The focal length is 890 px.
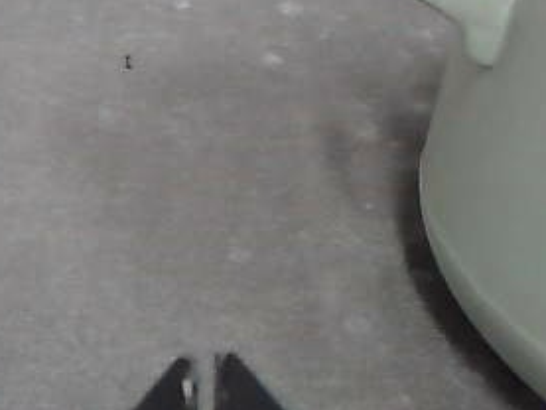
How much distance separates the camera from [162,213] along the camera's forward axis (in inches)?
14.08

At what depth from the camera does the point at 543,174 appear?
24.7cm

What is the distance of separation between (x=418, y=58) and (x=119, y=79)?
170 millimetres

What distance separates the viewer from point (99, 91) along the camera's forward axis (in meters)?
0.436

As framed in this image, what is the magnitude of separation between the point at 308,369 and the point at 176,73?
0.213m

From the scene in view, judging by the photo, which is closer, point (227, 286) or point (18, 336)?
point (18, 336)

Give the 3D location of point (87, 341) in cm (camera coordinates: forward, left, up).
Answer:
(29.5, 6.1, -4.5)

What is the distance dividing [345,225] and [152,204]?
0.259 ft

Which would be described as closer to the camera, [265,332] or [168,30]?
[265,332]

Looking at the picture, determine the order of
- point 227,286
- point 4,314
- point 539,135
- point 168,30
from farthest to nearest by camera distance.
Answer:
point 168,30 > point 227,286 > point 4,314 > point 539,135

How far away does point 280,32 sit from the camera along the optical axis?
20.30 inches

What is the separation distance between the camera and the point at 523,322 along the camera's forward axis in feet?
0.868

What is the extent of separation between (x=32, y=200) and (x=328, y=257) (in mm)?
120

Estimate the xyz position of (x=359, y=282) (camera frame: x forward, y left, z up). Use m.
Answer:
(0.335, -0.032, -0.029)

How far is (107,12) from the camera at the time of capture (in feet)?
1.687

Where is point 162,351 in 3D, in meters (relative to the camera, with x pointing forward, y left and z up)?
(0.295, 0.036, -0.048)

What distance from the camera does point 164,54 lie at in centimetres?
47.8

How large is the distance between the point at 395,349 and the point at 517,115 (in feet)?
0.313

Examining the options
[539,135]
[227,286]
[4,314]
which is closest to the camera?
[539,135]

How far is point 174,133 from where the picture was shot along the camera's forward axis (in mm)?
411

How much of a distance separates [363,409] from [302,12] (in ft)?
1.033

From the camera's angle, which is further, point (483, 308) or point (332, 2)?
point (332, 2)

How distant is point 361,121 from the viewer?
437 millimetres
